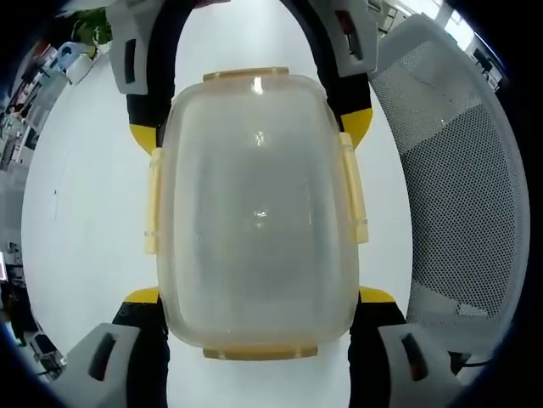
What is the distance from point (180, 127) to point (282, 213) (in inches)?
3.39

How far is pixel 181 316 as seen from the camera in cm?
8.1

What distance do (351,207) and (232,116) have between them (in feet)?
0.298

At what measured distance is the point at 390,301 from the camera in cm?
7.4

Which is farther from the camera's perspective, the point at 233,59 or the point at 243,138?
the point at 233,59

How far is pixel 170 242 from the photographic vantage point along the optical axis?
0.091m

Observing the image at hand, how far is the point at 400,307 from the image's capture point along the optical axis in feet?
0.454

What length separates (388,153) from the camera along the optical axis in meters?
0.170

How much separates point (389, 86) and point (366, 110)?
21.4 centimetres

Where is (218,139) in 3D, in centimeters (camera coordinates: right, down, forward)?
(-3.0, -4.0, 10.3)

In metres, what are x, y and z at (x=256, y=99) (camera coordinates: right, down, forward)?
(-0.007, -0.069, 0.103)

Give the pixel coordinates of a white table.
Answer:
[81, 204]

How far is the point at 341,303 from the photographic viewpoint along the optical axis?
0.083 metres

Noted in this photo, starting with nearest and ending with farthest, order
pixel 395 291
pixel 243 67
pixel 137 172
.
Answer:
pixel 395 291 → pixel 137 172 → pixel 243 67

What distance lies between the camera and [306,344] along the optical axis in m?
0.079

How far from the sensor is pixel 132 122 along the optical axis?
0.082 metres

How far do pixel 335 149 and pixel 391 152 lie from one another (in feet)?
0.441

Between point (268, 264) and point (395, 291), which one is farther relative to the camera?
point (395, 291)
